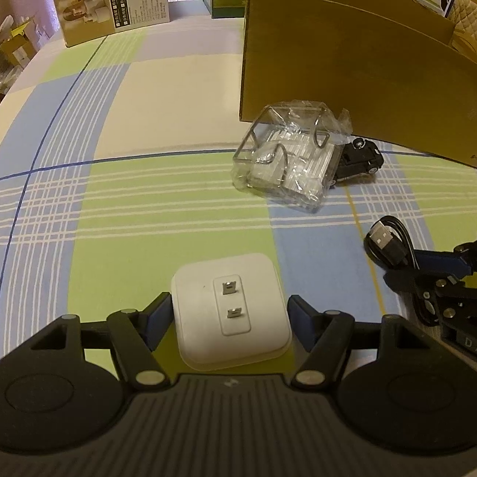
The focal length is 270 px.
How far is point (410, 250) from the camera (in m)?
0.16
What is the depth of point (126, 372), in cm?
6.1
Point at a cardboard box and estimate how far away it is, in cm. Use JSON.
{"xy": [84, 20], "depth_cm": 28.4}
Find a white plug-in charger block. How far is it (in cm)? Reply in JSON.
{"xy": [229, 303], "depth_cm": 13.2}
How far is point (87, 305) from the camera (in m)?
0.16
